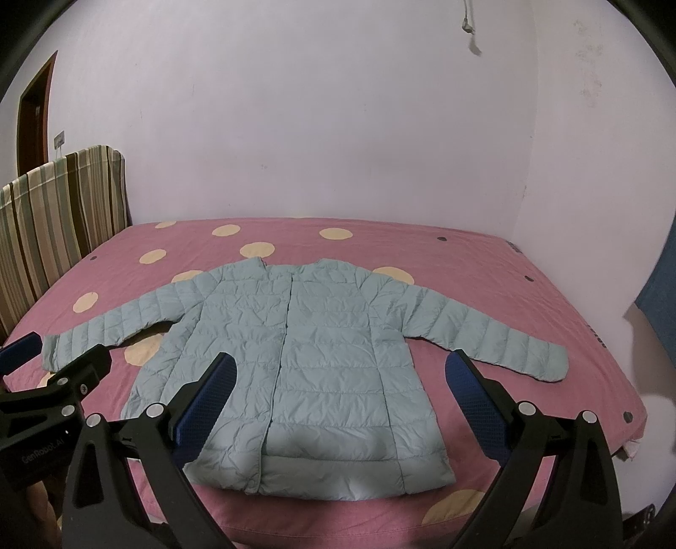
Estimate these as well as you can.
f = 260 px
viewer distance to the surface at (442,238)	0.91 meters
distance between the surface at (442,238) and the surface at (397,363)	0.65 meters
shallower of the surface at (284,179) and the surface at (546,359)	the surface at (546,359)
